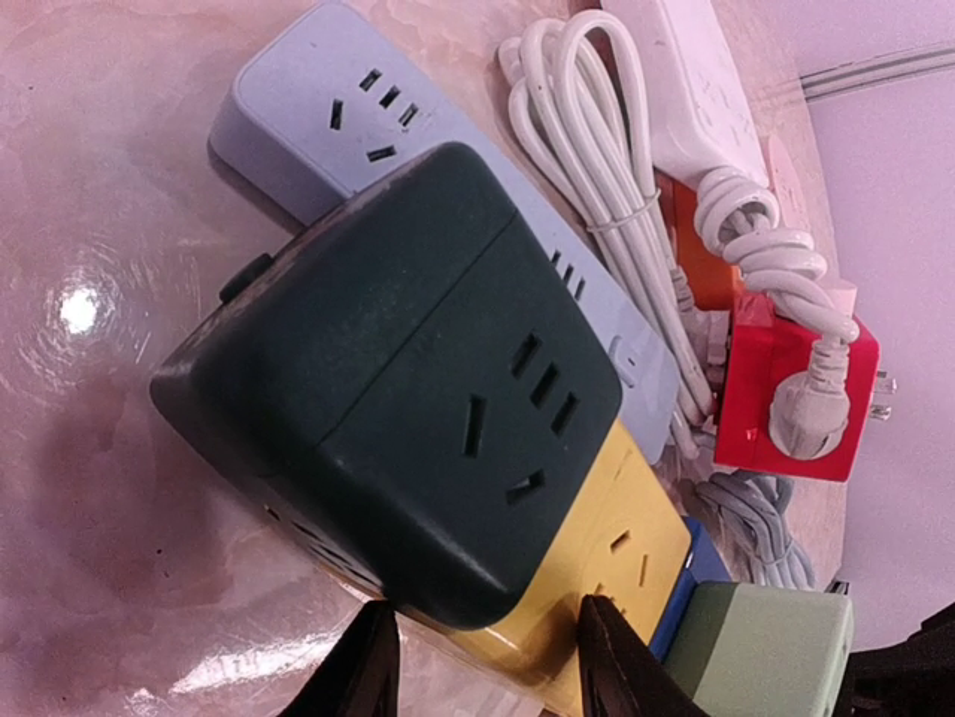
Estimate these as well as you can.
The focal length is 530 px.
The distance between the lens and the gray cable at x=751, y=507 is 227 mm.
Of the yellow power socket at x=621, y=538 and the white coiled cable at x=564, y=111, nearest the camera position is the yellow power socket.
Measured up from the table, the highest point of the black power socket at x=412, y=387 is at 70 mm.
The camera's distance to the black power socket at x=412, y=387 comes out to 63 mm.
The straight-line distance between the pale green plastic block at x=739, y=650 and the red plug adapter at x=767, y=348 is 110 mm.
